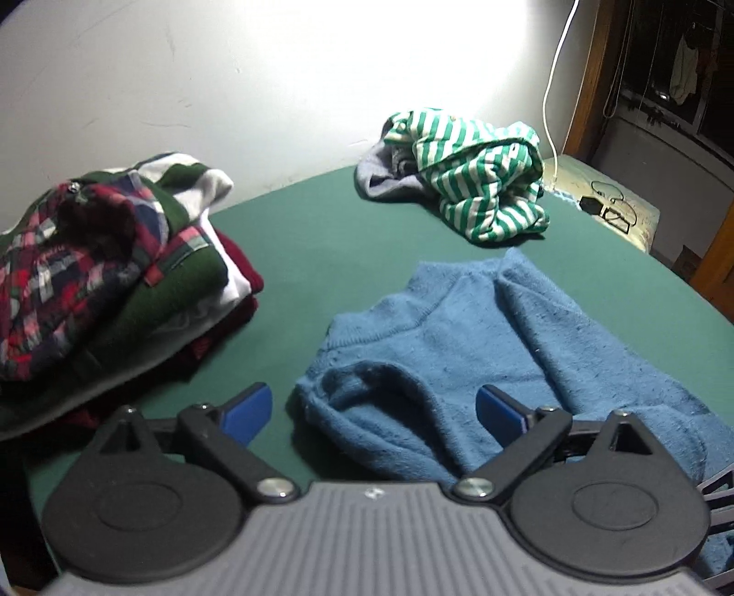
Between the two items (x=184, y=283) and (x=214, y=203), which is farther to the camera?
(x=214, y=203)

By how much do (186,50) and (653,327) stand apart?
0.613 metres

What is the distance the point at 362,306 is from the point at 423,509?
0.249 metres

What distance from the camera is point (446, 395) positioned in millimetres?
233

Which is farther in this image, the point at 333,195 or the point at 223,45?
the point at 333,195

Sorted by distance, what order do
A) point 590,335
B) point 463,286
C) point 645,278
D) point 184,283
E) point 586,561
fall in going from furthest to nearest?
point 645,278
point 463,286
point 590,335
point 184,283
point 586,561

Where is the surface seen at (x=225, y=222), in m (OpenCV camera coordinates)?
(-0.186, -0.102, 0.379)

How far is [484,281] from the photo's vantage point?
1.021 feet

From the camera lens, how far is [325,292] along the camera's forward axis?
30.5cm

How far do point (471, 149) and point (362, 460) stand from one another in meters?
0.363

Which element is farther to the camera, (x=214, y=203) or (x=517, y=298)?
(x=517, y=298)

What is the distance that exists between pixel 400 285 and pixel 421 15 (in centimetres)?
46.7

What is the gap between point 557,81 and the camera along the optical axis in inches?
33.32

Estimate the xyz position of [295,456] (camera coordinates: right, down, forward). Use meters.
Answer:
(-0.053, 0.096, 0.198)

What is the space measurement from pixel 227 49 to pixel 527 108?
860 millimetres

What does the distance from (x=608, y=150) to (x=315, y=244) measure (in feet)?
9.025

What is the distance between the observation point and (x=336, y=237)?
0.368 metres

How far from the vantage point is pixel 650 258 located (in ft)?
1.384

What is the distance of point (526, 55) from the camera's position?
0.651 m

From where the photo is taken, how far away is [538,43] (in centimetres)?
65.0

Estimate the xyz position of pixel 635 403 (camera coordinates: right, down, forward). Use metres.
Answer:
(0.205, 0.078, 0.207)

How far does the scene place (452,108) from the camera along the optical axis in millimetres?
600

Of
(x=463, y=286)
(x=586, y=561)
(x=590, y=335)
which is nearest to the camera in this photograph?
(x=586, y=561)
